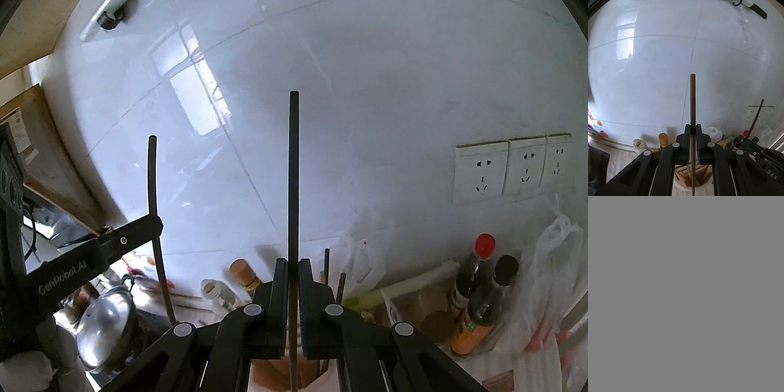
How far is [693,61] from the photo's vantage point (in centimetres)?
20.2

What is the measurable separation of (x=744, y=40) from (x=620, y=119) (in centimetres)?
46.5

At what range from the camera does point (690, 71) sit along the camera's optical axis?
215mm

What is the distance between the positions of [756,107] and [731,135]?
186 mm

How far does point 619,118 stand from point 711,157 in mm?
343

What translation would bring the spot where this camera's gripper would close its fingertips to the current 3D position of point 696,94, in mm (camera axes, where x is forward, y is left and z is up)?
(125, -19, 52)

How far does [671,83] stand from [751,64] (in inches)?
9.23

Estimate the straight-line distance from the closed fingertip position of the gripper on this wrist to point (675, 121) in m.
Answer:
0.183

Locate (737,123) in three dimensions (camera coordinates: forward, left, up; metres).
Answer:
(0.351, -0.226, -0.109)

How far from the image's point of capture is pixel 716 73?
224 millimetres

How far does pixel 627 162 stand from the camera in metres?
0.324

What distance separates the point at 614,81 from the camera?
200 millimetres

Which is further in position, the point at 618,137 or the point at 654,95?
the point at 618,137

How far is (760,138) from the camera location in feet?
0.960

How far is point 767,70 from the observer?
0.221m

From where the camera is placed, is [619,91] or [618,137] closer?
[619,91]

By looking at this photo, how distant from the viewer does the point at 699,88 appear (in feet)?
0.799

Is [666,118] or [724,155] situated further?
[666,118]

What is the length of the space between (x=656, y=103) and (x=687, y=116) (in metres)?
0.104

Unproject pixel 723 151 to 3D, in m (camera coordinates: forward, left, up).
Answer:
(0.060, -0.029, -0.042)

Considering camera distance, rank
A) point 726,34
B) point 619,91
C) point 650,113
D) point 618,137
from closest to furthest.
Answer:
point 726,34, point 619,91, point 650,113, point 618,137

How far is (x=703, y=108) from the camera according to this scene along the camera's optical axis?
0.283 meters

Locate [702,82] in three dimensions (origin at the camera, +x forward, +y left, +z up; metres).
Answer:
(0.235, -0.043, 0.041)

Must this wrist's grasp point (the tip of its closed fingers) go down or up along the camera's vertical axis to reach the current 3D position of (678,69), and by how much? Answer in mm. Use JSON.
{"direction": "up", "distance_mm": 107}

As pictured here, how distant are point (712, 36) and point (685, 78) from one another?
12.3 cm

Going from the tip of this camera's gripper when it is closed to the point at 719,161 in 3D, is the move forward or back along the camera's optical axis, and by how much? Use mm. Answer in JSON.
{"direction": "back", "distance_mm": 79}

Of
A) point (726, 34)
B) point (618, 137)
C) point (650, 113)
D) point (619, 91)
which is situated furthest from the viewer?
point (618, 137)
